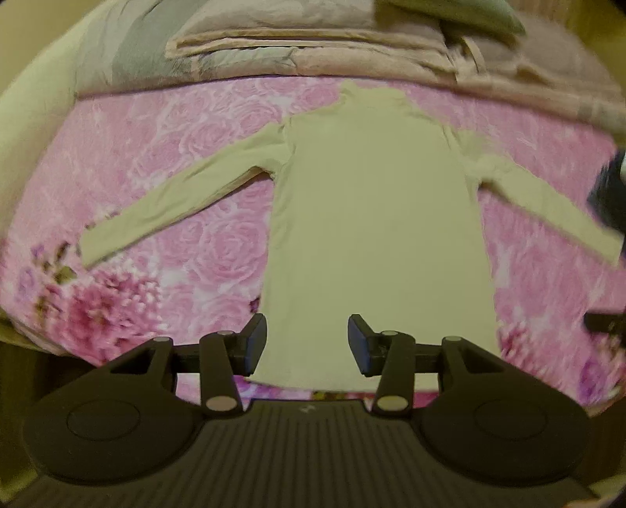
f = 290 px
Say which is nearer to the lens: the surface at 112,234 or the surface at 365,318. the surface at 365,318
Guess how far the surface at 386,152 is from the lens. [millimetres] 534 mm
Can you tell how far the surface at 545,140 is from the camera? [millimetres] 543 mm
